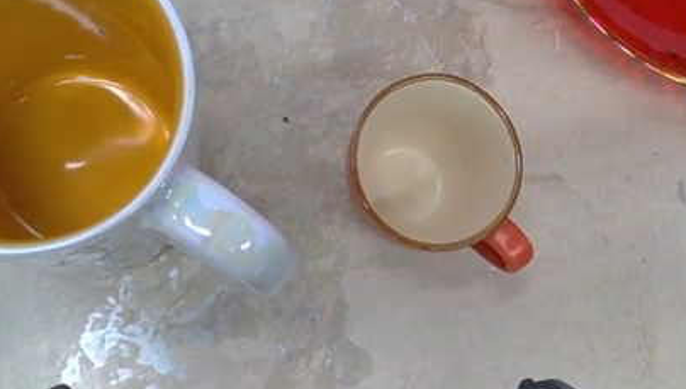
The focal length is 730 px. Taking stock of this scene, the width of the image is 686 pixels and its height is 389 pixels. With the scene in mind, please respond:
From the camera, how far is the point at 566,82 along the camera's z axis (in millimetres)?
342

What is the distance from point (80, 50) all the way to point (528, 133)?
19.2cm

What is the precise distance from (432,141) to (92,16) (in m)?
0.123

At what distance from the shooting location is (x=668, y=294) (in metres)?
0.335

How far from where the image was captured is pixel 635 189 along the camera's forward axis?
34.0cm

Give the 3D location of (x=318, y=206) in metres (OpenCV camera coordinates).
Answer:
(-0.010, 0.006, 0.313)

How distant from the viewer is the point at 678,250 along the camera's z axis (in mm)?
340

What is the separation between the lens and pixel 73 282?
0.952 ft

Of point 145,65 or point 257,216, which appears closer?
point 257,216

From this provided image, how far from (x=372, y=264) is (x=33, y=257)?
0.529ft

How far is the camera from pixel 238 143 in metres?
0.311

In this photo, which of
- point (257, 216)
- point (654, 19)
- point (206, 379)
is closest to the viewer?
point (257, 216)

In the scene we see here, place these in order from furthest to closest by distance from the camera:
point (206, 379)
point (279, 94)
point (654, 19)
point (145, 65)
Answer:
point (654, 19) > point (279, 94) > point (206, 379) > point (145, 65)

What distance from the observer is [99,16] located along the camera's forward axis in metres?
0.237

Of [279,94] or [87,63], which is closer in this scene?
[87,63]

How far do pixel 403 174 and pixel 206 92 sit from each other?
9.7 cm

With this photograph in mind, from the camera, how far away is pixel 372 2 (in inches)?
13.05

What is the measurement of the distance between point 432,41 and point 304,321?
13.6 cm

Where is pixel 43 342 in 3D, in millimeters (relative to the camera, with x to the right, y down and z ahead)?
(-119, 59, 284)

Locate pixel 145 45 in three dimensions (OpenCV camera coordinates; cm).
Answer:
(-6.2, -4.6, 23.3)

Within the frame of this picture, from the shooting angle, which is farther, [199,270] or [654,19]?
[654,19]

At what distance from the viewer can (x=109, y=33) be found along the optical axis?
25.2cm

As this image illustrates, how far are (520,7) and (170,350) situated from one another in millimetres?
218
